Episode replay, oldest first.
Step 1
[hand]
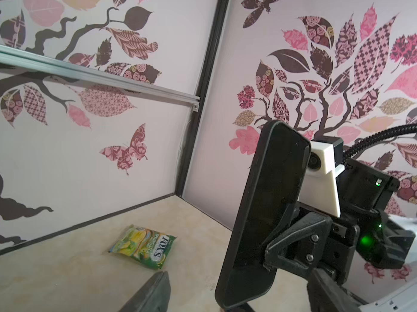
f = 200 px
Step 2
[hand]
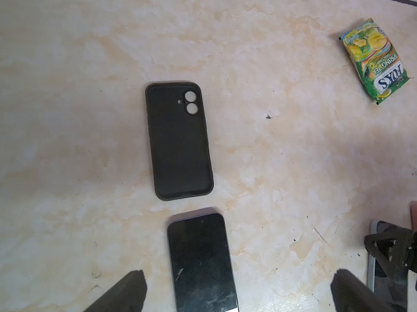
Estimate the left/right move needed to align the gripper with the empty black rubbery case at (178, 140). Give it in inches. left 3.0 in
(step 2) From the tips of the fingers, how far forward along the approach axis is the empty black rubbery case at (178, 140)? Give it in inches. 7.8 in
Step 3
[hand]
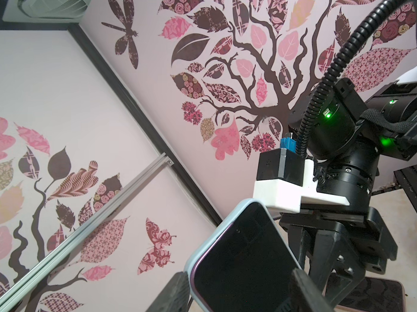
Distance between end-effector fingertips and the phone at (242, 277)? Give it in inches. 1.9 in
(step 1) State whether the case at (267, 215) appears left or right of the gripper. right
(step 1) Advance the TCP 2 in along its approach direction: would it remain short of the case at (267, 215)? yes
